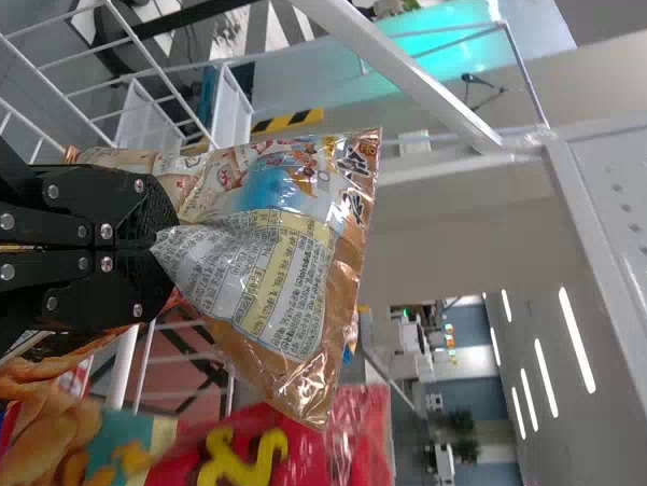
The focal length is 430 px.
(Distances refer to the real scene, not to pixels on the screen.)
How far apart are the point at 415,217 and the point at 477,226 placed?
24.1cm

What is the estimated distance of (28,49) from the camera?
138.5cm

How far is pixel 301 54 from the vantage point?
2069mm

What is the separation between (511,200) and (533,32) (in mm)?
941

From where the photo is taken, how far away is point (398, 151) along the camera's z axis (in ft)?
5.406

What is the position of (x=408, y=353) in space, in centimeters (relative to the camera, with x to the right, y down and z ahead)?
(147.6, 193.3, 736.7)

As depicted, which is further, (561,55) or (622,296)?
(561,55)

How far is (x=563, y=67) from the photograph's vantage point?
5.353 feet

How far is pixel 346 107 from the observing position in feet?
6.102

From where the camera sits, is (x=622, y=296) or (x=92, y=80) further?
(x=92, y=80)

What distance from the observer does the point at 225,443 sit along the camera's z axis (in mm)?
209

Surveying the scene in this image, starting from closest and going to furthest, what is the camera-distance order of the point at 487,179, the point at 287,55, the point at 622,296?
the point at 622,296
the point at 487,179
the point at 287,55

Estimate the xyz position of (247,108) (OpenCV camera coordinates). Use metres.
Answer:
(-0.334, -0.590, 1.855)

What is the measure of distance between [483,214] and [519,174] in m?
0.180

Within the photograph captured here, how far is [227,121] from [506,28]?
3.626ft

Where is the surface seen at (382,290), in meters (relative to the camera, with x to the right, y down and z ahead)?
(0.281, 0.226, 2.023)

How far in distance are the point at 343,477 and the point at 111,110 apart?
186.5cm

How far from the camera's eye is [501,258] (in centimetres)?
172.8

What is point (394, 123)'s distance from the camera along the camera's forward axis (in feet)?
5.703

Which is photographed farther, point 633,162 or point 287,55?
point 287,55

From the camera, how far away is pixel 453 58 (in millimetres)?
1770

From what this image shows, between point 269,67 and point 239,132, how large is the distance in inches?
22.34

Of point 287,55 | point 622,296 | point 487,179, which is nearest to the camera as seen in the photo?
point 622,296
